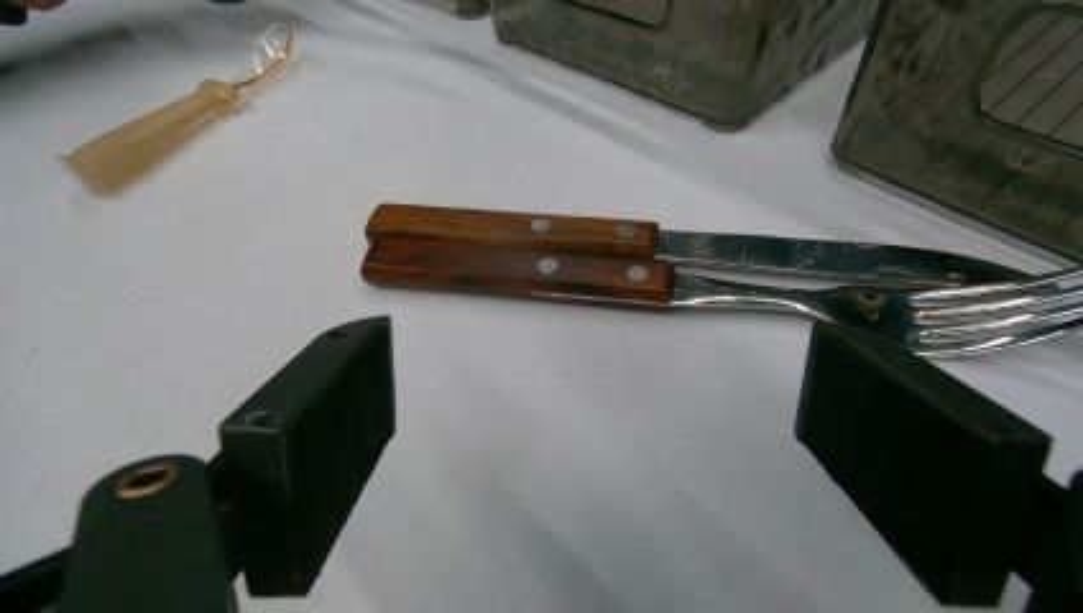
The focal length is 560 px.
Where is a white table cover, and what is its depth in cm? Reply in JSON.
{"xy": [573, 509], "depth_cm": 12.8}
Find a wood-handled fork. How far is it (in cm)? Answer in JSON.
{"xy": [512, 274], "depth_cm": 16.8}
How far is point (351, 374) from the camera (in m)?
0.08
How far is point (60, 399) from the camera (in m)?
0.17
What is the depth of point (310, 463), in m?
0.07
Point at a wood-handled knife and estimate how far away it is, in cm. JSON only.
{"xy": [512, 231], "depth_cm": 17.7}
